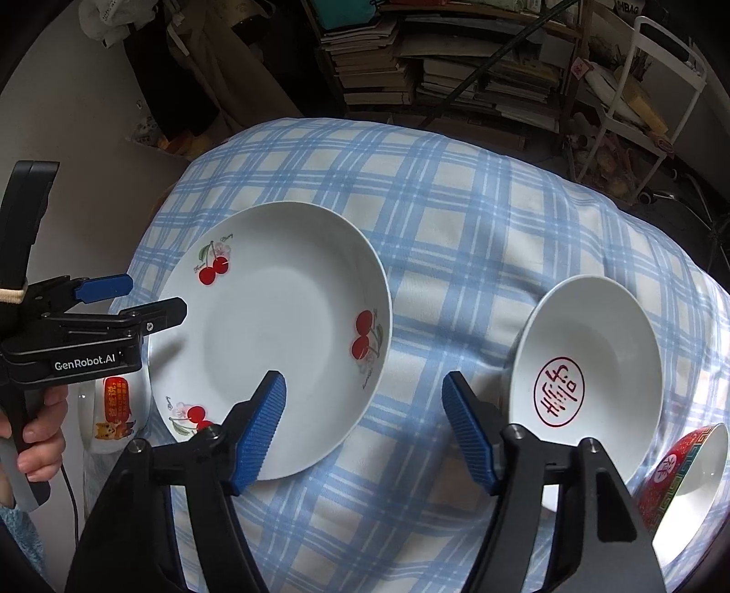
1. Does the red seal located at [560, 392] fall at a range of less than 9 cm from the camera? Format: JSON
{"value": false}
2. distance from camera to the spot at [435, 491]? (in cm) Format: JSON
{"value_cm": 12.5}
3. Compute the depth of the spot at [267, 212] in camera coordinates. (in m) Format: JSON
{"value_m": 0.195}
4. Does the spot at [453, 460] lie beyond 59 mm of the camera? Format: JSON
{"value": true}
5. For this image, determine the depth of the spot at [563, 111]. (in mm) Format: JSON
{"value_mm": 485}
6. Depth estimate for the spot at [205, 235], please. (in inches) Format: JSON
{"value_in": 7.8}
